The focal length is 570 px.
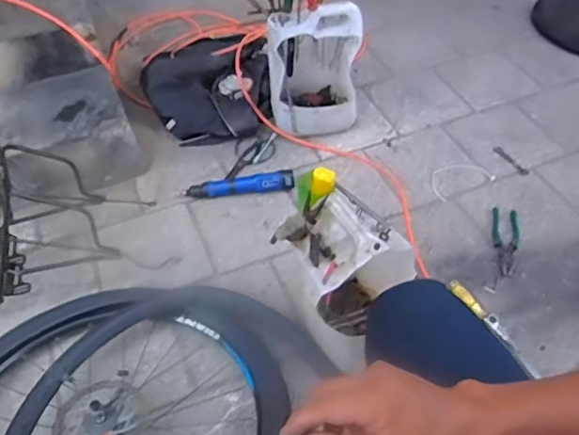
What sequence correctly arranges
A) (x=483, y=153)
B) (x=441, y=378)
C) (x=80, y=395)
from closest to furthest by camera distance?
(x=441, y=378) < (x=80, y=395) < (x=483, y=153)

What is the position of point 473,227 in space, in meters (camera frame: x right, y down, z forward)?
(0.483, 0.026, 1.502)

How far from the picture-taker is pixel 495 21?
2356 millimetres

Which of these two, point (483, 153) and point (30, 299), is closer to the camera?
point (30, 299)

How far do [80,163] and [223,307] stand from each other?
56.8cm

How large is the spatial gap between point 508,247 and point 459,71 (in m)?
0.82

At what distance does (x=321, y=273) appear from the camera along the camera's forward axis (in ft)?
3.29

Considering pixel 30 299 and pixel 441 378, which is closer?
pixel 441 378

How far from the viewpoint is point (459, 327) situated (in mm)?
764

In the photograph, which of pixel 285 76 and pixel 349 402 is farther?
pixel 285 76

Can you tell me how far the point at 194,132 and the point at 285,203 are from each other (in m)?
0.34

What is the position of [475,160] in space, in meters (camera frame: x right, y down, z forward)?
(0.551, -0.169, 1.696)

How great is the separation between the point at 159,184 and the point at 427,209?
711 mm

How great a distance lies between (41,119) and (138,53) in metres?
0.55

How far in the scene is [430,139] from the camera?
172.6cm

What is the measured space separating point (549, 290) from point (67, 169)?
1.21 meters

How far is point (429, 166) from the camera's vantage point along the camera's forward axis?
164.4 cm

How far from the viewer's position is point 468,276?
140.3cm

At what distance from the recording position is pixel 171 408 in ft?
3.40

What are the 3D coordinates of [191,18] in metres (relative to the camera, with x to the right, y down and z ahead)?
(-0.348, -0.704, 2.023)

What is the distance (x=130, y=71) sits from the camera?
5.997 feet

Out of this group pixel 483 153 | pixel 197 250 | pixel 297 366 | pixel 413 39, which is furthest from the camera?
pixel 413 39

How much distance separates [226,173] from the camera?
151.6 centimetres
